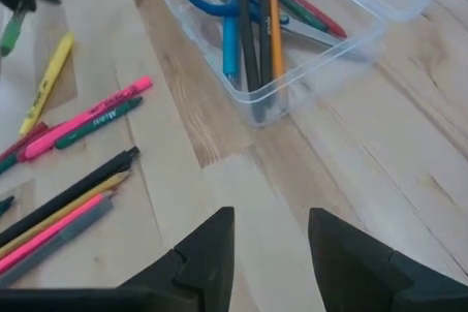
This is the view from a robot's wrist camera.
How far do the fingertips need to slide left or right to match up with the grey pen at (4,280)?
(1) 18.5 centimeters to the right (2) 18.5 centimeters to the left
(2) 18.5 centimeters to the left
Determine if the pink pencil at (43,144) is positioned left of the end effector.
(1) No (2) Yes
(2) Yes
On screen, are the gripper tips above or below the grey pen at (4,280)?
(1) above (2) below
(1) above
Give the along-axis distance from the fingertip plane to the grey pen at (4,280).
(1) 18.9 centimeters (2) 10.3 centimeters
(2) 10.3 centimeters
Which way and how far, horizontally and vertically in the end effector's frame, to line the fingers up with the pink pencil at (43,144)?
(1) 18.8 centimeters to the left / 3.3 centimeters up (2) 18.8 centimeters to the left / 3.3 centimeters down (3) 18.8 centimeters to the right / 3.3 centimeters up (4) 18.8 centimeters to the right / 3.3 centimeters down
(2) 18.8 centimeters to the left / 3.3 centimeters down
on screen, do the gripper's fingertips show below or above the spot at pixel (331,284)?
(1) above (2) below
(1) above
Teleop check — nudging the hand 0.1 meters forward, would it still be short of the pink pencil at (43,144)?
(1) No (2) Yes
(2) Yes
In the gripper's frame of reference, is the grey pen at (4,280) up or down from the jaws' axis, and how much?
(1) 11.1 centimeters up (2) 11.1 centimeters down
(2) 11.1 centimeters down
